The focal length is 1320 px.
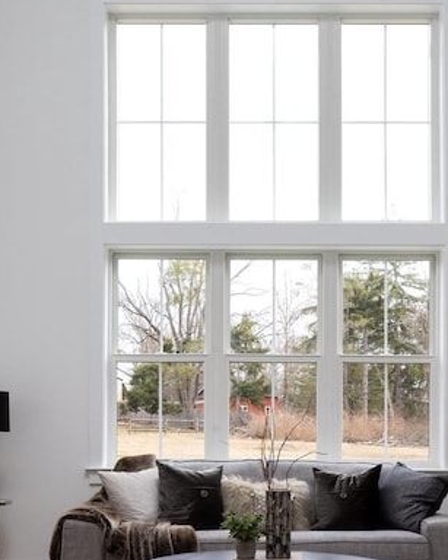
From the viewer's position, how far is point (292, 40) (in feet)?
29.5

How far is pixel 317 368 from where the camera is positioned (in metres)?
8.82

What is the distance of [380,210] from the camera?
29.1 feet

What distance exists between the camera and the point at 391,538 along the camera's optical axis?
24.4 feet

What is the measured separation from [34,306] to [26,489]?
46.1 inches

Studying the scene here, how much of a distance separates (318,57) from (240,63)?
1.76 feet

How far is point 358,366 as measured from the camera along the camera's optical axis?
28.9 feet

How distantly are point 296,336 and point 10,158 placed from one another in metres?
2.23

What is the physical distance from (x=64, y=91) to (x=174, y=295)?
1.54 m

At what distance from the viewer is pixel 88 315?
867cm

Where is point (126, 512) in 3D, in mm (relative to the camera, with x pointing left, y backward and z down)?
(563, -7717, 1343)

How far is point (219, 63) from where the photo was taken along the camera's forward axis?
8922mm

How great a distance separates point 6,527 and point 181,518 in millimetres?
1375

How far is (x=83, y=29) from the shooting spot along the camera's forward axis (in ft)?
28.8

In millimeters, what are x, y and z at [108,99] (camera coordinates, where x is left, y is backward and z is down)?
(779, -8958, -1219)

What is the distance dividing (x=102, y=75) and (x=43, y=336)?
1.76 meters

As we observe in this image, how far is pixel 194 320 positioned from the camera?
8.88 m

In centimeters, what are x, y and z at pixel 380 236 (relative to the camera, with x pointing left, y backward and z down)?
(-103, -869, -28)
